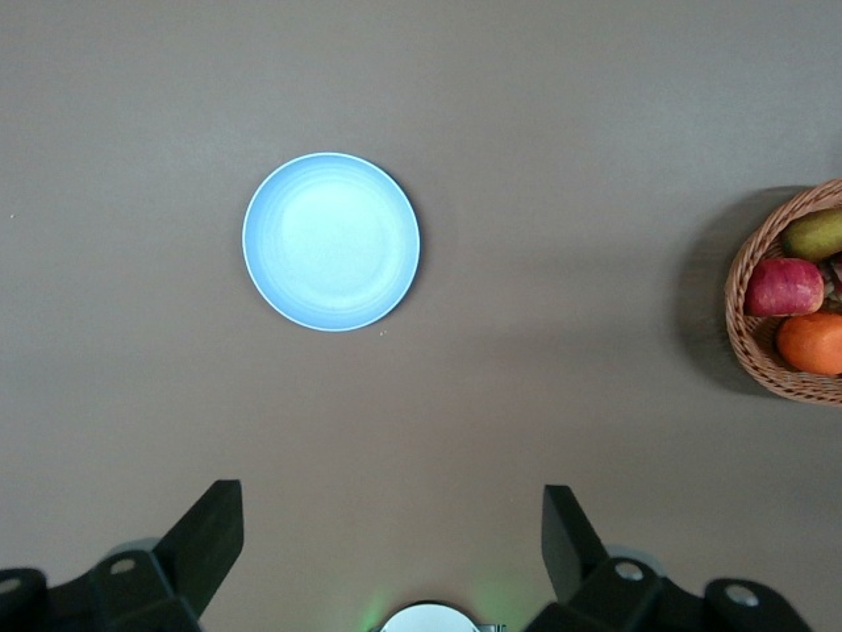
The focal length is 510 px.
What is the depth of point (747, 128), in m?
0.557
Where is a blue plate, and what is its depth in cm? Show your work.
Position in the image: (332, 244)
Endpoints: (331, 153), (331, 332)
Size in the image = 332 - 153 = 179 px
Physical size: about 20.0 cm
Distance from the camera = focal length * physical size / size in the image = 510 * 20.0 / 179 = 57.0 cm
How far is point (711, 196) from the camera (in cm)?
57.4
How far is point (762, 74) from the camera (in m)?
0.545
